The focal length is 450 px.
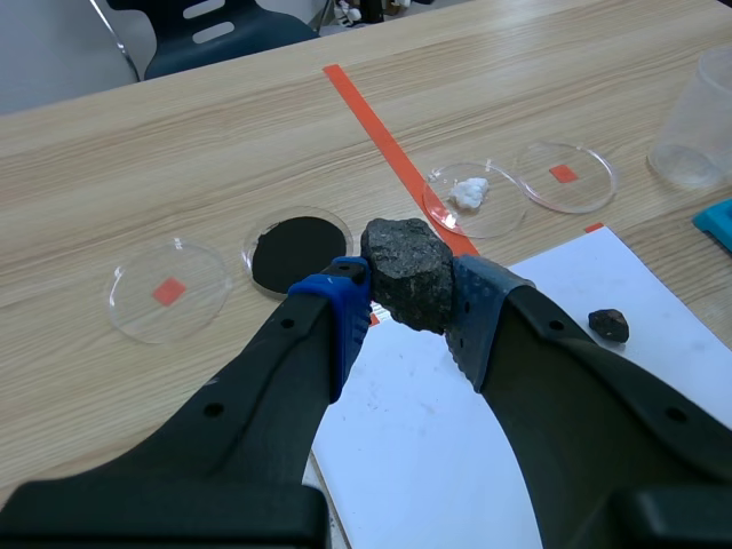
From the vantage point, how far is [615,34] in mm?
554

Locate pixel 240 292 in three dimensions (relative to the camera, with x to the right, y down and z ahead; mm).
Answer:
(-99, 7, 343)

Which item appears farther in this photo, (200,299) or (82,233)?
(82,233)

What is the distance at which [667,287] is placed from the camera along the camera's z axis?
0.346 meters

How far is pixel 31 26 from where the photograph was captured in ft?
3.429

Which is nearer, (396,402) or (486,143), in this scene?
(396,402)

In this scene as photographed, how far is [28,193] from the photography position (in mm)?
403

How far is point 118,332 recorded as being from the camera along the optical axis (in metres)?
0.324

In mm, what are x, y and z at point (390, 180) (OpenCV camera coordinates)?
(19, -93, 410)

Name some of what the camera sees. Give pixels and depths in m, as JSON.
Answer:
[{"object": "white paper", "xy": [458, 435], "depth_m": 0.284}]

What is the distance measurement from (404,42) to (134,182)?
0.352m

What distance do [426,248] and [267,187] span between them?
0.295 meters

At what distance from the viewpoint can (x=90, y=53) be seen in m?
1.102

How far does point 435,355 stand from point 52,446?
0.253 m

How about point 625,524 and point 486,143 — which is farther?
point 486,143

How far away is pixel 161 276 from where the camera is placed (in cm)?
35.1

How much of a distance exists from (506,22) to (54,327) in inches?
23.55

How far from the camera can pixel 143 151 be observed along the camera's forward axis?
43.4cm
